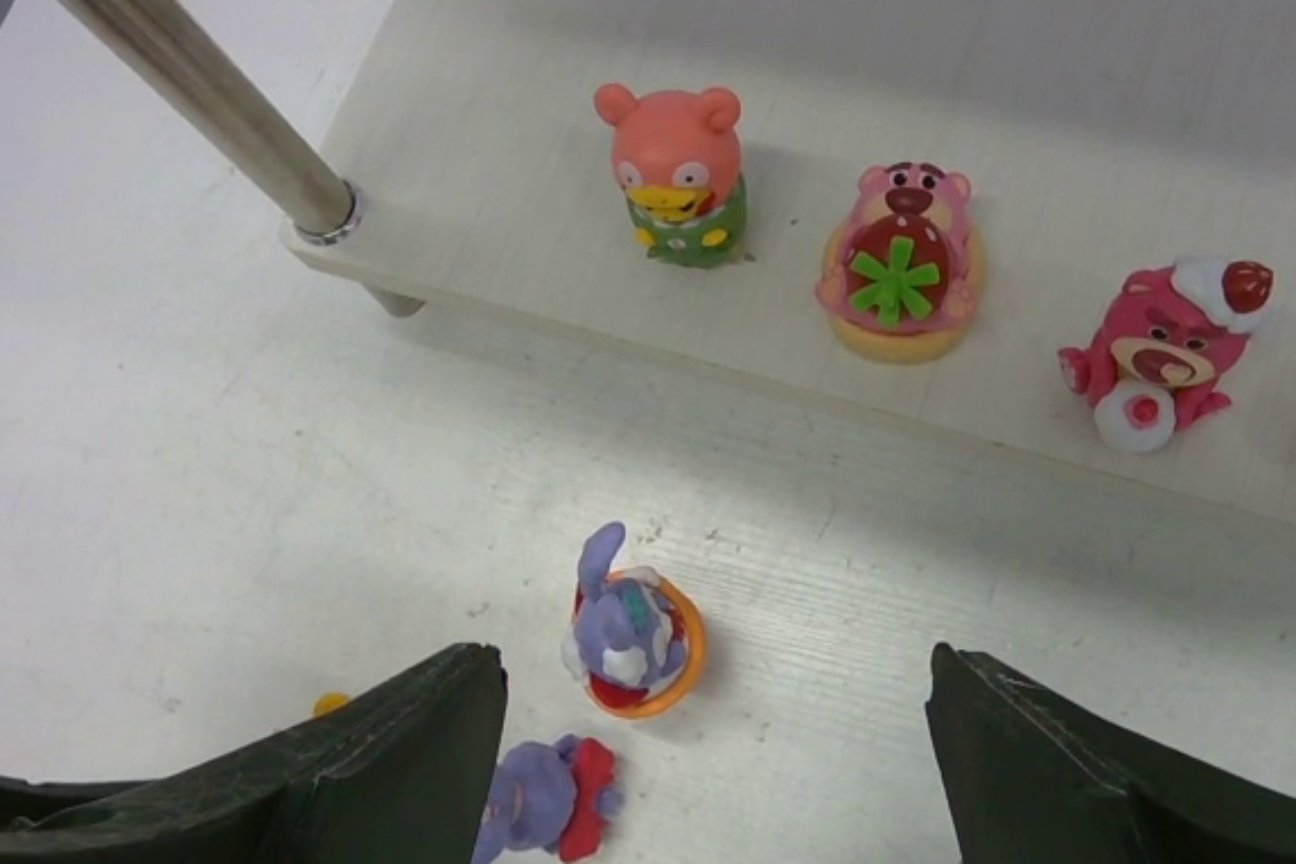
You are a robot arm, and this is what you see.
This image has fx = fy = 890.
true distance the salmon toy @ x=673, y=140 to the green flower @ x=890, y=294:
8.1 centimeters
